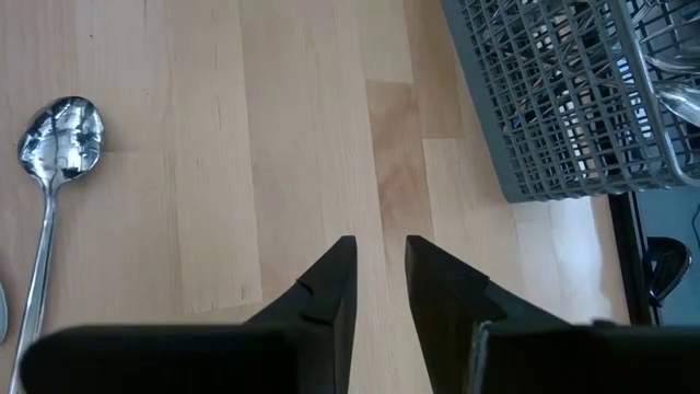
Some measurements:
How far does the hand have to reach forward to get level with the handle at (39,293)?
The handle at (39,293) is 5.7 cm ahead.
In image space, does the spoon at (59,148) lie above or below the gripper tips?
In the camera image, the spoon at (59,148) is above the gripper tips.
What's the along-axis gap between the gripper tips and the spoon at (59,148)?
The spoon at (59,148) is 9.5 cm ahead.
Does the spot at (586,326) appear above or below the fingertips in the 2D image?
In the 2D image, the spot at (586,326) is below the fingertips.
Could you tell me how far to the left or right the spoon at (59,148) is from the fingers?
Roughly 17.0 cm left for the spoon at (59,148).
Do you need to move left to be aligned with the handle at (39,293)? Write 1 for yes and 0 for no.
1
